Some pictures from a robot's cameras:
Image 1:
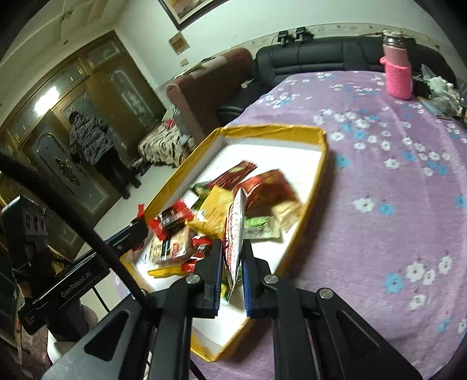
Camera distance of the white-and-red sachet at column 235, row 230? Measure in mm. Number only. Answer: 110
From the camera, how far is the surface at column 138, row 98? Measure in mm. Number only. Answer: 2441
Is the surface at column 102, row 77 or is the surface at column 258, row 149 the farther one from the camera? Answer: surface at column 102, row 77
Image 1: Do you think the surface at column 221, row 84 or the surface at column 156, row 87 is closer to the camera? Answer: surface at column 221, row 84
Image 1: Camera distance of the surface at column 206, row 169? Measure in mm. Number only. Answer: 342
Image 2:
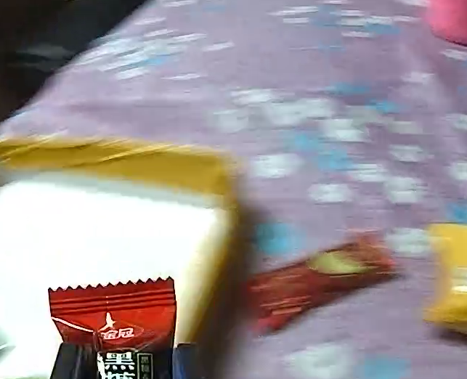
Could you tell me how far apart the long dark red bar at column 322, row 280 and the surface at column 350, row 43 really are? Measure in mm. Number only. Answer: 293
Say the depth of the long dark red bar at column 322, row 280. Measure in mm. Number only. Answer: 232
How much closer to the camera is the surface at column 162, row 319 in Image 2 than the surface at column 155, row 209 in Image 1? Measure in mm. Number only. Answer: 158
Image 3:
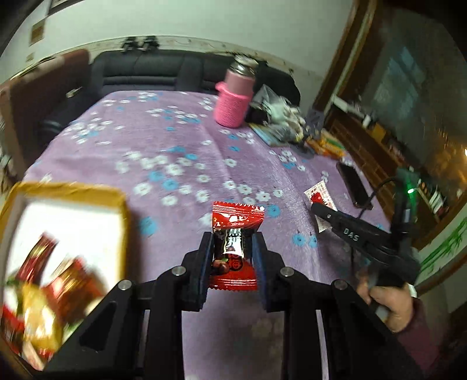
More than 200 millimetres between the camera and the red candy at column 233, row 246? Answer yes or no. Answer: no
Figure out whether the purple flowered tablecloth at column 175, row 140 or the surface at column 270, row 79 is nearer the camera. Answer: purple flowered tablecloth at column 175, row 140
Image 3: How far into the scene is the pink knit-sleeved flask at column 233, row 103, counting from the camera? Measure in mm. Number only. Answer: 384
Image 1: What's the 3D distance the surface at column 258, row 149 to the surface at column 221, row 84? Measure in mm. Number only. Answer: 1273
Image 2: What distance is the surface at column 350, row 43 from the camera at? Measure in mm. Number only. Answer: 436
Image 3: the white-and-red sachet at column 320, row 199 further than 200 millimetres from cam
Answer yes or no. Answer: yes
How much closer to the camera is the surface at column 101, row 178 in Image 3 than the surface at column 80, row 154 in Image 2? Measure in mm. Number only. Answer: 70
